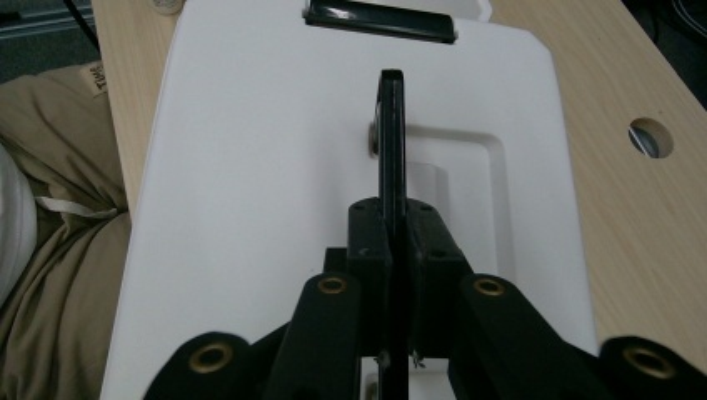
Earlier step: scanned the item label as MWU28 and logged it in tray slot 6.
Where along the depth axis is the spot at [62, 329], counting from the camera?
35 cm

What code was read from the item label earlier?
MWU28

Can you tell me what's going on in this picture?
A black gripper holds a thin, dark, flat object upright above a white container on a wooden table, with someone in tan trousers at the left.

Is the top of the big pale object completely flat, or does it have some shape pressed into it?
It has a rounded-corner recess

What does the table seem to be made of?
Light-coloured wood

